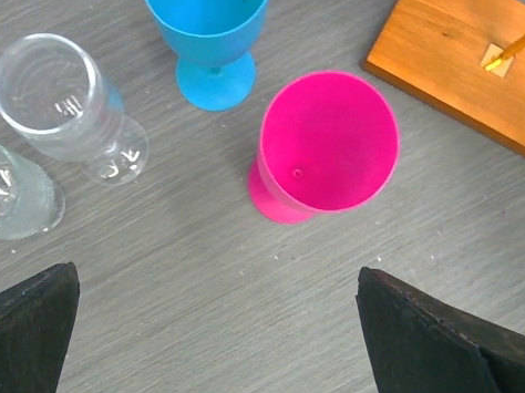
Camera's view: is rightward or leftward the way to push the pink goblet at (x=326, y=146) so it ends up touching the blue goblet at (x=206, y=8)? -> leftward
In top-left-origin pixel coordinates, is the y of the pink goblet at (x=326, y=146) minus the y of the blue goblet at (x=206, y=8) negative or positive? -> positive
To slide the blue goblet at (x=206, y=8) away from the pink goblet at (x=326, y=146), which way do I push it, right or left, from the camera's view? -> left
